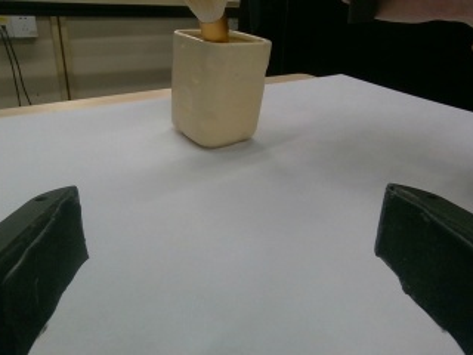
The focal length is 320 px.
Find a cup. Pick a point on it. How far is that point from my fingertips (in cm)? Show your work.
Where the fingertips would meet: pixel (225, 198), depth: about 11.4 cm
Cup: pixel (219, 89), depth: about 30.9 cm
Forward = object depth - fingertip depth = 30.9 - 11.4 = 19.5 cm
Right of the fingertips: about 1.1 cm
Down from the fingertips: about -9.2 cm
Total distance = sqrt(forward^2 + right^2 + down^2) = sqrt(19.5^2 + 1.1^2 + (-9.2)^2) = 21.6 cm
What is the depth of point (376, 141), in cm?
40.2
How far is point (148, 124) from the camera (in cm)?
39.4
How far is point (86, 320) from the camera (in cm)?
17.0
